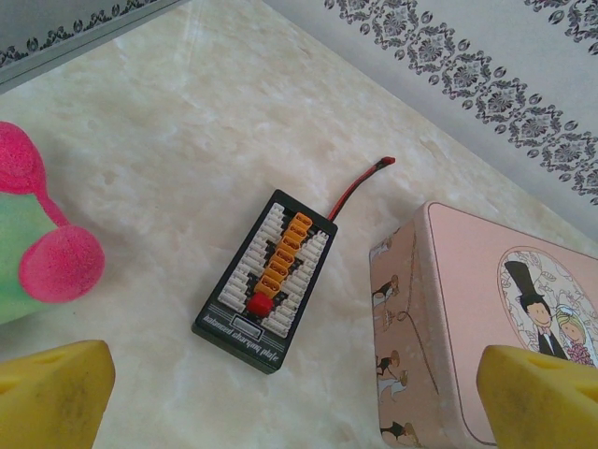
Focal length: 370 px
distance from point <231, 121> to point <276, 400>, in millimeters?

267 millimeters

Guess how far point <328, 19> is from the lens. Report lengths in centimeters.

52.2 centimeters

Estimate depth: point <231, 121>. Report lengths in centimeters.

37.9 centimeters

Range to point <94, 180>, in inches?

11.3 inches

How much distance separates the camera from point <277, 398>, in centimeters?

26.0 centimeters

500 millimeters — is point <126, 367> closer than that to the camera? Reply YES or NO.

YES

